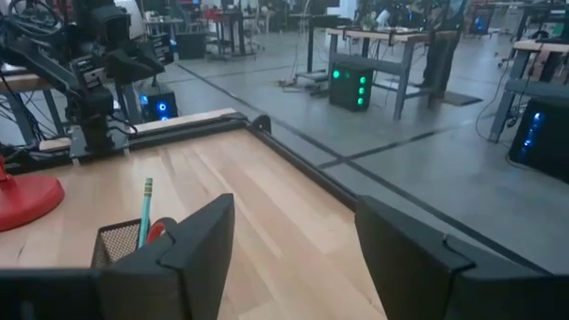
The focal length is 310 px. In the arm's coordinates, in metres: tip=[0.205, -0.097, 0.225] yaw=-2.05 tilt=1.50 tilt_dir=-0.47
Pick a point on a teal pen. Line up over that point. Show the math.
Teal pen: pixel (145, 208)
Where the gripper would land: below the image
Gap right in the image: about -0.149 m
Gap up in the image: about 0.195 m
Image right, in the arm's axes = (cos(yaw), sin(yaw)) = (cos(-2.05), sin(-2.05)) = (-0.461, -0.887)
Image up, in the arm's axes = (-sin(yaw), cos(yaw)) = (0.887, -0.461)
Move = gap right * image right + gap up * image up = -0.149 * (-0.461, -0.887) + 0.195 * (0.887, -0.461) = (0.242, 0.042) m
Target = tip + move = (0.205, -0.097) + (0.242, 0.042) = (0.447, -0.055) m
Length of the move = sqrt(0.242^2 + 0.042^2) = 0.246 m
Already lined up (within 0.02 m)? 0.246 >= 0.02, so no
